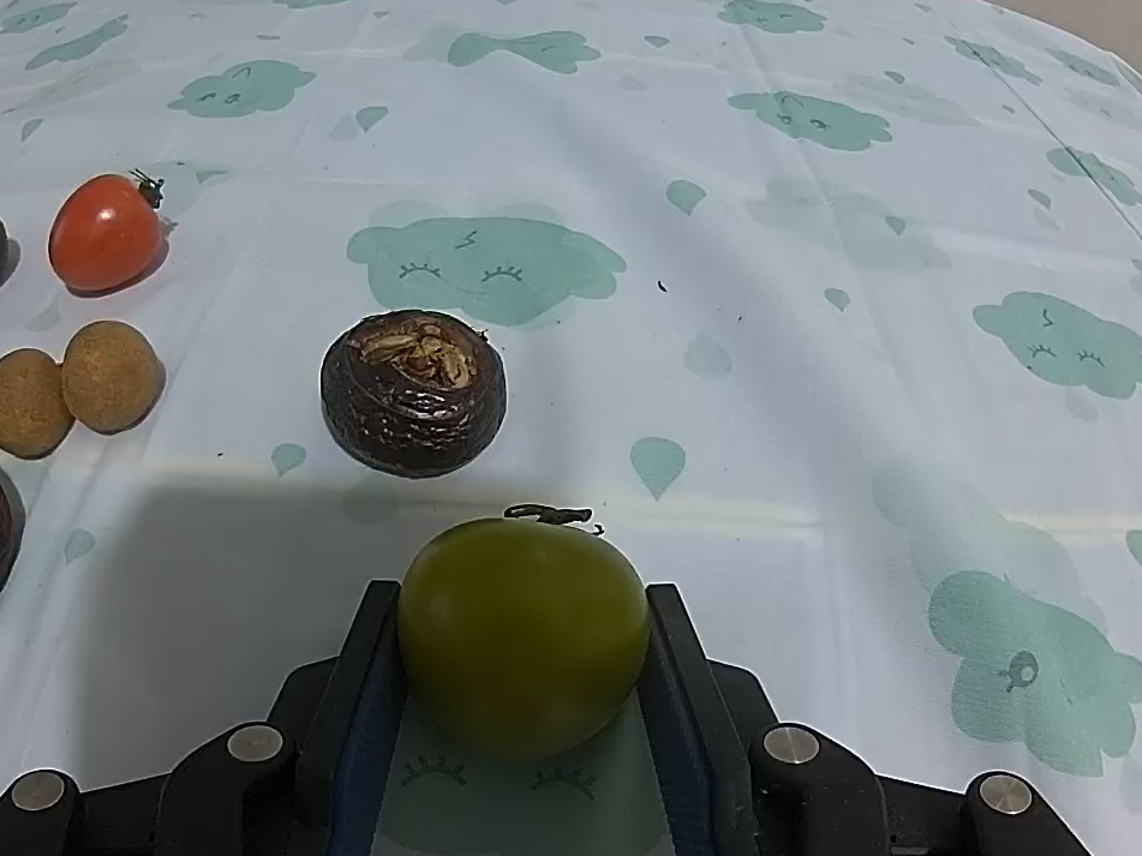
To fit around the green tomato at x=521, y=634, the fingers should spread 3.6 centimetres.
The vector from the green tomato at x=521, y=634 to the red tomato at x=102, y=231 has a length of 15.6 centimetres.
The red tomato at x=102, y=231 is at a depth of 17.3 centimetres.
